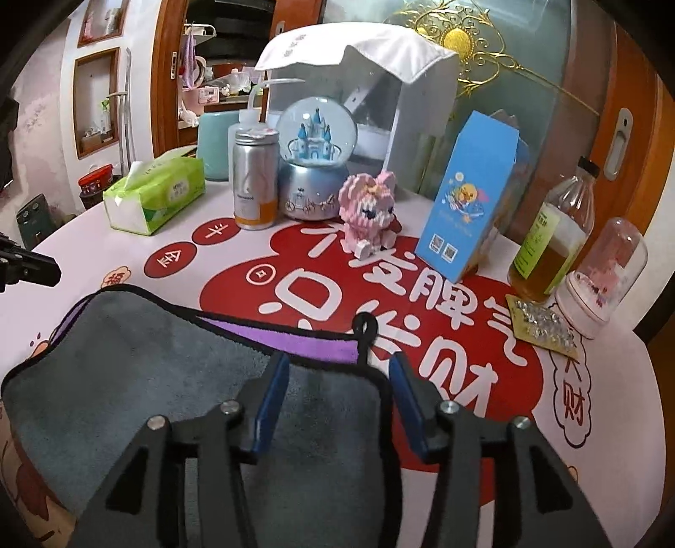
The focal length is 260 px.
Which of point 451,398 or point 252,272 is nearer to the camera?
point 451,398

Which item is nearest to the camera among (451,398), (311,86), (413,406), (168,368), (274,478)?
(413,406)

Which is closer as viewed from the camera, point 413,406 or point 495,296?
point 413,406

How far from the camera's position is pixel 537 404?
16.7 centimetres

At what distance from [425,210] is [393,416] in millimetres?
356

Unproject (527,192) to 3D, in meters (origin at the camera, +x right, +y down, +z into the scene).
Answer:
(0.381, -0.198, 0.390)

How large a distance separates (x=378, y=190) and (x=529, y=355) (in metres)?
0.23

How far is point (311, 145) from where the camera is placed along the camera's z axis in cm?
26.8

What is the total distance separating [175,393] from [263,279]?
13.1 centimetres

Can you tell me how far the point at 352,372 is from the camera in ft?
0.55

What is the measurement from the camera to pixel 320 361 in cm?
17.0

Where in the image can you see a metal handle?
[616,143]

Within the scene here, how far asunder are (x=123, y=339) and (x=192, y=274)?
9.5cm

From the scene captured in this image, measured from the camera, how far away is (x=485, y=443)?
0.06 m

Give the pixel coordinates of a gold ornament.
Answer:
(457, 40)

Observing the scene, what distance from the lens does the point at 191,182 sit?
0.992 feet

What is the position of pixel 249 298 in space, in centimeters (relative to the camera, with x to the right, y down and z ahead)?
(-7.6, 0.7, 21.3)

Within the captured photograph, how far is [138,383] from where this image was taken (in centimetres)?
12.7

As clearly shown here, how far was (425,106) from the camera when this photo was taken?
0.30 metres
